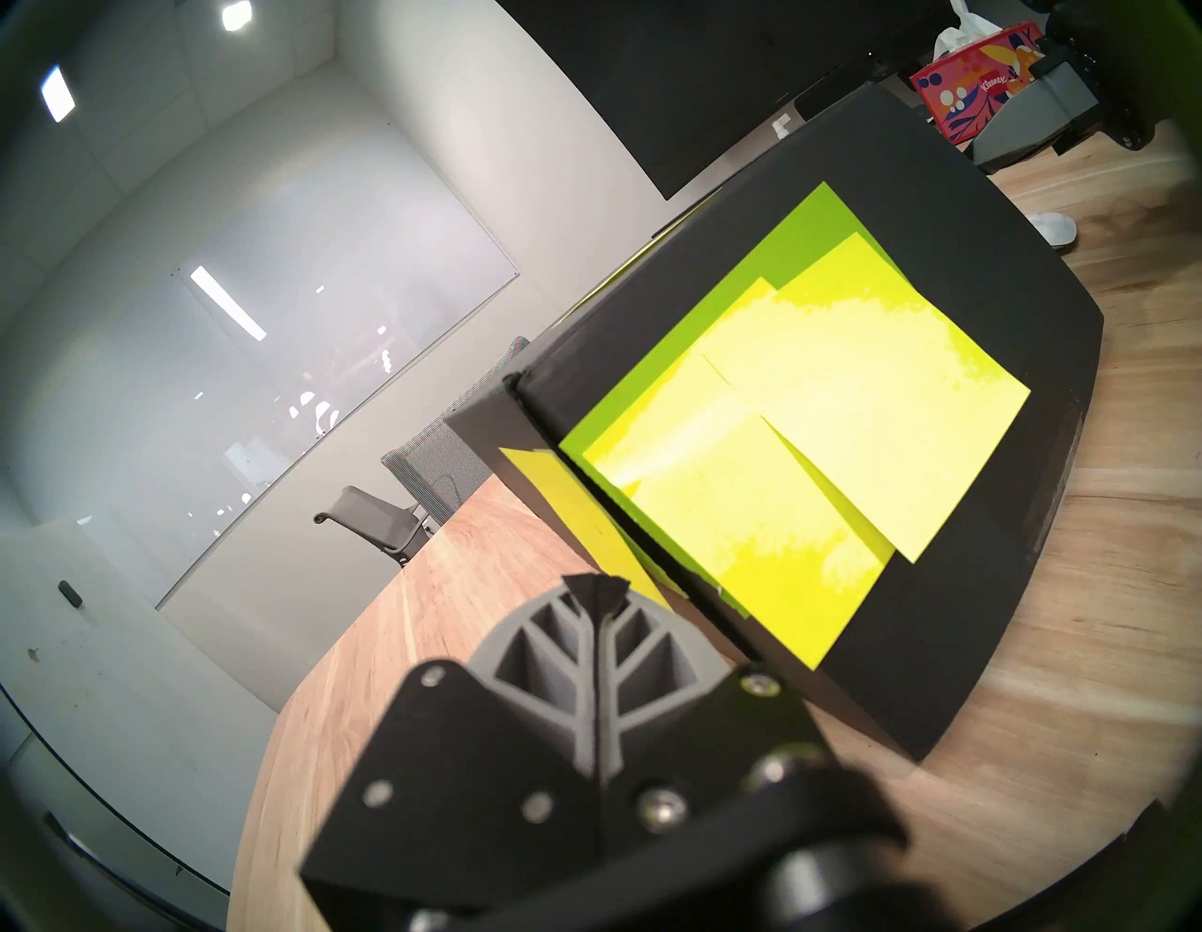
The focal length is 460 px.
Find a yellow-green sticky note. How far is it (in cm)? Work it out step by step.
Position in the image: (866, 376)
Edge pixels: (778, 291), (973, 479)
Size in the image = √((973 − 778)² + (479 − 291)²) = 271 px
Actual size ≈ 7.8 cm
Distance = focal length × actual size ÷ size in the image = 460 × 7.8 ÷ 271 = 13.2 cm
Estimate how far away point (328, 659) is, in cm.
69.6
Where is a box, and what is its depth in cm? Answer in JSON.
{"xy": [916, 645], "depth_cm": 11.1}
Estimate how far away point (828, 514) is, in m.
0.12
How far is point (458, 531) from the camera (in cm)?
74.4
